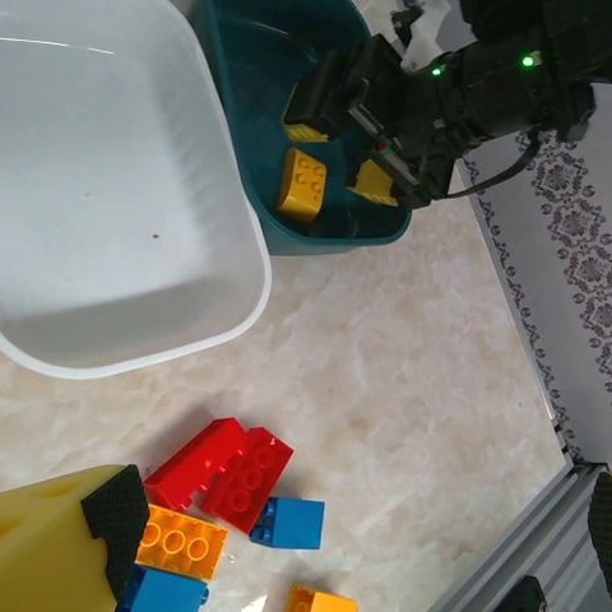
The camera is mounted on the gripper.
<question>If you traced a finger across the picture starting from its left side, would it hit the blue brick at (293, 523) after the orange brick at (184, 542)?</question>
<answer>Yes.</answer>
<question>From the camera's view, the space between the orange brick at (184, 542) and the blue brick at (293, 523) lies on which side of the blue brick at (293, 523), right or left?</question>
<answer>Left.</answer>
